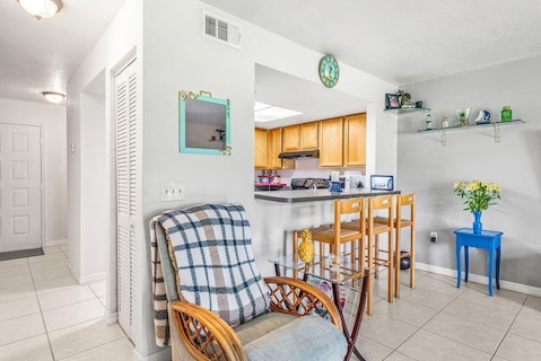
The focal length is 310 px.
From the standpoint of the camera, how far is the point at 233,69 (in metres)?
2.29

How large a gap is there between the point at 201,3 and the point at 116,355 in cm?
253

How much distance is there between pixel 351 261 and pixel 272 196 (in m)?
1.20

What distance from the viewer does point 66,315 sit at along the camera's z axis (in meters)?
2.65

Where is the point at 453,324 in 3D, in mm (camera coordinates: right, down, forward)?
(1502, 1185, 2737)

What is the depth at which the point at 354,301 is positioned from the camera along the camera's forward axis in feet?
10.2

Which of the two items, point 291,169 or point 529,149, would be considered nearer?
point 529,149

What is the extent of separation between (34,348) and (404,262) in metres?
3.93

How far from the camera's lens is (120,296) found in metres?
2.50

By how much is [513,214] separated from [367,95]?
1.99m

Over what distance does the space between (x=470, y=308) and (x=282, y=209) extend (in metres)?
1.97

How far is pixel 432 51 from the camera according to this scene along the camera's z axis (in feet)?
10.3

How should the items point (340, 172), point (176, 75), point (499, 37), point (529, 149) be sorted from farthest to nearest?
point (340, 172), point (529, 149), point (499, 37), point (176, 75)

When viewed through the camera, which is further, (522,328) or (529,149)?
(529,149)

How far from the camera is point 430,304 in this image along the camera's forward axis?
312cm

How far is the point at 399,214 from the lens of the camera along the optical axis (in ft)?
10.8

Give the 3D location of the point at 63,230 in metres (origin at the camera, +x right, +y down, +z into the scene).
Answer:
(-3.61, 0.87, 5.16)

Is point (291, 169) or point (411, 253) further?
point (291, 169)

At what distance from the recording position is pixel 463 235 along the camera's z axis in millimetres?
3502

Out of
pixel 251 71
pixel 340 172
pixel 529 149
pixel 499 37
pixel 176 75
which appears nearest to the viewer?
pixel 176 75

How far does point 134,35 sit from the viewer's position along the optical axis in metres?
1.95

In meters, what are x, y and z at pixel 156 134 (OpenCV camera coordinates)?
(-0.74, -0.30, 1.92)

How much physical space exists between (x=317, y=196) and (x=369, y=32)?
1.48 metres
